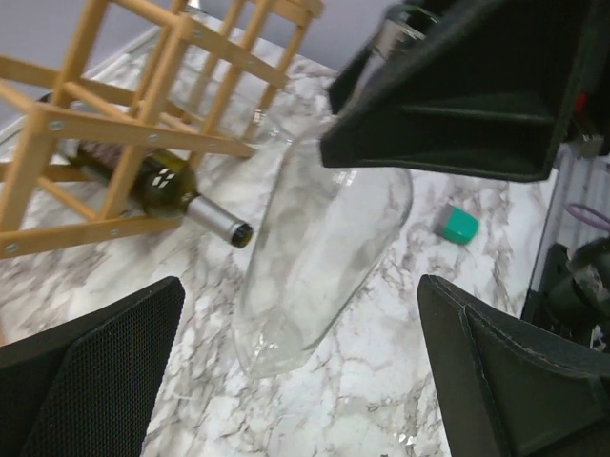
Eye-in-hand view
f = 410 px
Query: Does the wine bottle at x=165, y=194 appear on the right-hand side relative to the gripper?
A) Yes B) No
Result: B
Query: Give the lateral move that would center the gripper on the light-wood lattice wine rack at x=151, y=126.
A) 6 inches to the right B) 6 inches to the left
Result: B
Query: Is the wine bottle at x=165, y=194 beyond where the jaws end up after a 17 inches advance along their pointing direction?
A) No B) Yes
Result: A
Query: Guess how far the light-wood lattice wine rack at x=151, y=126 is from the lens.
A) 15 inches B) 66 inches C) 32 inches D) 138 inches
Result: A
